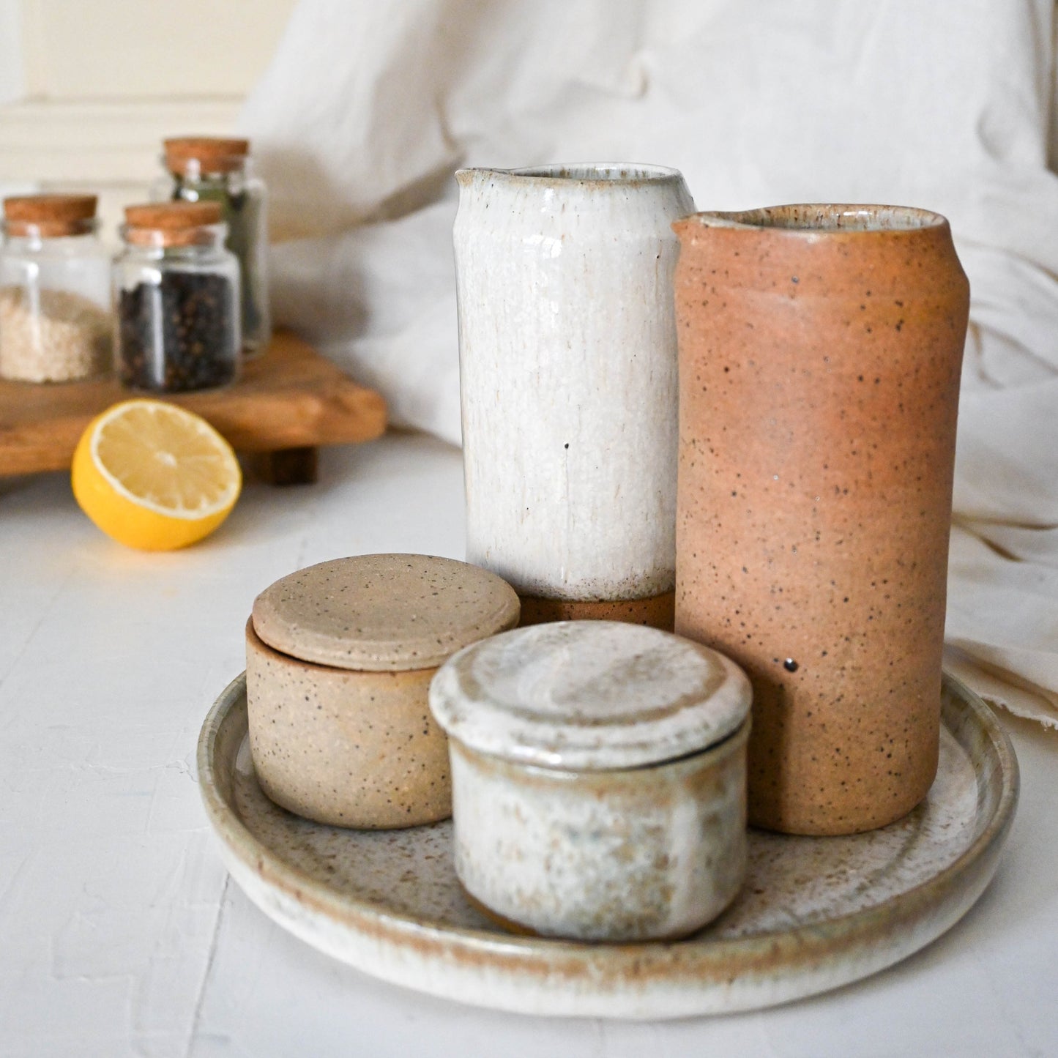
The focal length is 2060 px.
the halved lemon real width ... 6.0 centimeters
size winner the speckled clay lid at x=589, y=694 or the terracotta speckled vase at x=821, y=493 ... The terracotta speckled vase
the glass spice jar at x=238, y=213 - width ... 5.3 centimeters
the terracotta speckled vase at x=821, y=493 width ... 7.2 centimeters
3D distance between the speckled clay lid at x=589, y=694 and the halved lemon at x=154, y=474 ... 37.5 centimeters
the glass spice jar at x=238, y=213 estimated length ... 10.6 centimeters
